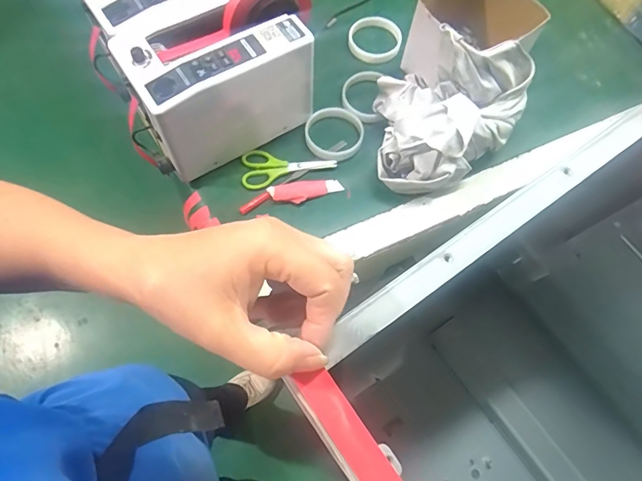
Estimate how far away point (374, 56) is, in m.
0.68
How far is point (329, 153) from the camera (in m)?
0.61
